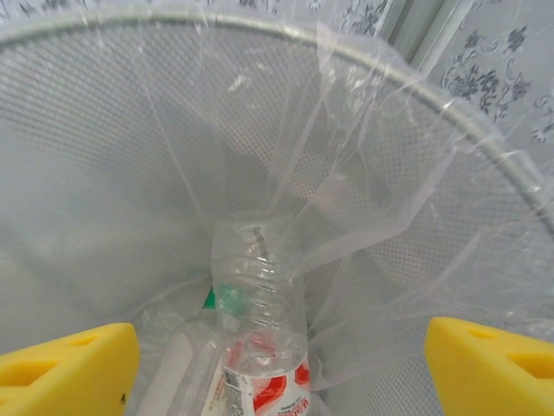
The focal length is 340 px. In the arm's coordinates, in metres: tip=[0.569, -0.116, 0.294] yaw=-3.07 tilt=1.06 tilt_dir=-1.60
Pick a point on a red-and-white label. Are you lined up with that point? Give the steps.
Red-and-white label: at (268, 393)
Spot straight below the gripper: (241, 402)
Gap right in the image: about 0.018 m
Gap up in the image: about 0.005 m
Image right, in the arm's axes = (cos(yaw), sin(yaw)) = (cos(-3.07), sin(-3.07)) = (-0.997, -0.072)
Image up, in the arm's axes = (-sin(yaw), cos(yaw)) = (0.072, -0.997)
Move = gap right * image right + gap up * image up = 0.018 * (-0.997, -0.072) + 0.005 * (0.072, -0.997) = (-0.018, -0.006) m
Goal = tip + move = (0.569, -0.116) + (-0.018, -0.006) = (0.551, -0.122) m
Length of the move = sqrt((-0.018)^2 + (-0.006)^2) = 0.019 m
Lined up (within 0.02 m)? 0.019 < 0.02, so yes
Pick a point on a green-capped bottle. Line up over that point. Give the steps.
Green-capped bottle: at (218, 298)
Spot straight below the gripper: (241, 402)
Gap right in the image: about -0.022 m
Gap up in the image: about 0.063 m
Image right, in the arm's axes = (cos(yaw), sin(yaw)) = (cos(-3.07), sin(-3.07)) = (-0.997, -0.072)
Image up, in the arm's axes = (-sin(yaw), cos(yaw)) = (0.072, -0.997)
Move = gap right * image right + gap up * image up = -0.022 * (-0.997, -0.072) + 0.063 * (0.072, -0.997) = (0.026, -0.061) m
Goal = tip + move = (0.569, -0.116) + (0.026, -0.061) = (0.595, -0.177) m
Length of the move = sqrt(0.026^2 + (-0.061)^2) = 0.066 m
Lined up before the move (within 0.02 m)? 0.066 >= 0.02, so no
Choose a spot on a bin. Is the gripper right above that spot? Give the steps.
Bin: at (104, 173)
Spot straight below the gripper: (241, 402)
Gap right in the image: about -0.086 m
Gap up in the image: about 0.097 m
Image right, in the arm's axes = (cos(yaw), sin(yaw)) = (cos(-3.07), sin(-3.07)) = (-0.997, -0.072)
Image up, in the arm's axes = (-sin(yaw), cos(yaw)) = (0.072, -0.997)
Move = gap right * image right + gap up * image up = -0.086 * (-0.997, -0.072) + 0.097 * (0.072, -0.997) = (0.093, -0.091) m
Goal = tip + move = (0.569, -0.116) + (0.093, -0.091) = (0.662, -0.207) m
Length of the move = sqrt(0.093^2 + (-0.091)^2) = 0.130 m
Lined up (within 0.02 m)? 0.130 >= 0.02, so no
